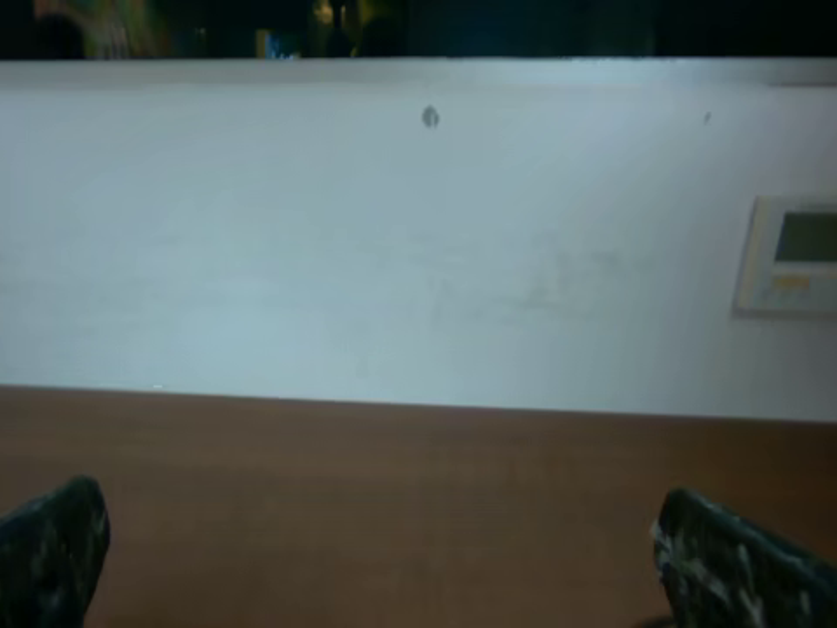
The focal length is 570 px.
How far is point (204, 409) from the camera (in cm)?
68.6
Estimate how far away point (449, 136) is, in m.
0.596
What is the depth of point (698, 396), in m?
0.668
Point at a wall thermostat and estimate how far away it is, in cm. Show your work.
Location: (818, 253)
Opposite edges: (812, 197), (812, 311)
Span in pixels = 311 - 197 = 114 px
Physical span ~ 12.5 cm
Distance = focal length * physical span / span in pixels = 570 * 12.5 / 114 = 62.5 cm
